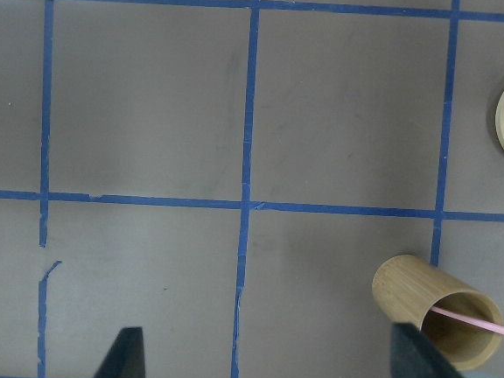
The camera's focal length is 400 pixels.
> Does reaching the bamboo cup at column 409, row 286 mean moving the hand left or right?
right
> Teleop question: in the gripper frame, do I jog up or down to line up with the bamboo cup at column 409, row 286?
down
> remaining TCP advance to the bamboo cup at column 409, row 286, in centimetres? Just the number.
25.7
